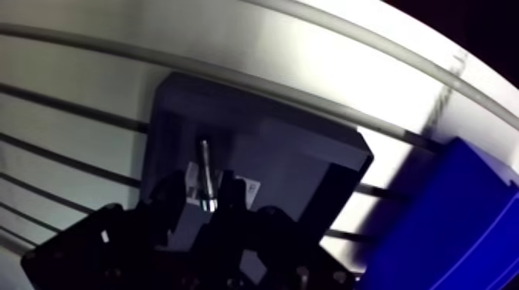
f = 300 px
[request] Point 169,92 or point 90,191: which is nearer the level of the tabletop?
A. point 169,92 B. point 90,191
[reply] B
